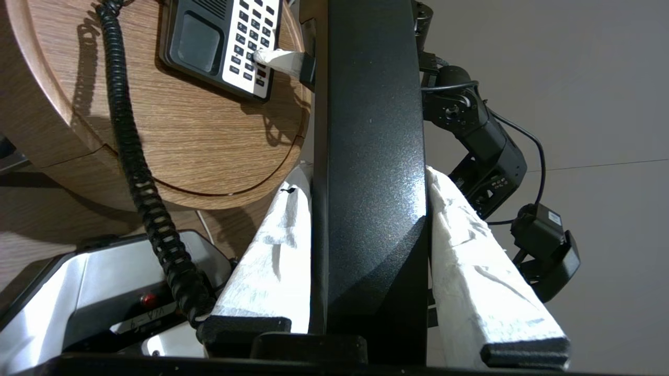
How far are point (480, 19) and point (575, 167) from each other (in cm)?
43.7

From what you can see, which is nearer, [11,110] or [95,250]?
[11,110]

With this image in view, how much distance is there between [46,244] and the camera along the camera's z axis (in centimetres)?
76.0

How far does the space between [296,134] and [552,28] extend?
0.668 m

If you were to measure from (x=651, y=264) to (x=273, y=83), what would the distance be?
34.05 inches

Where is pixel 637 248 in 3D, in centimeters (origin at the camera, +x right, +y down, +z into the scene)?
(65.8, 12.3, 72.9)

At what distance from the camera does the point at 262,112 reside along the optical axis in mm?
526

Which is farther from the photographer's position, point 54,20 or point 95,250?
point 95,250

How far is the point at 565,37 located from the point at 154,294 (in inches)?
42.36

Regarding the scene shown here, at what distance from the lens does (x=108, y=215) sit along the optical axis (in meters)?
0.870

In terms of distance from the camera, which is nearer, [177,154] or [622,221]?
[177,154]

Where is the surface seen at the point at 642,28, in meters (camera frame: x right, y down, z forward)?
(0.637, -0.339, 0.698)

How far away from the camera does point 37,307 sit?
536 millimetres

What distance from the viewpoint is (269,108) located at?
54.1cm

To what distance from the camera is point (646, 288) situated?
0.728m

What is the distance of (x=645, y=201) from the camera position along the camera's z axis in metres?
0.716

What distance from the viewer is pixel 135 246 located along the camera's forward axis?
2.193 feet

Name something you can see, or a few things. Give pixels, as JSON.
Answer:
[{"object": "long black plastic handset", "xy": [368, 157]}]
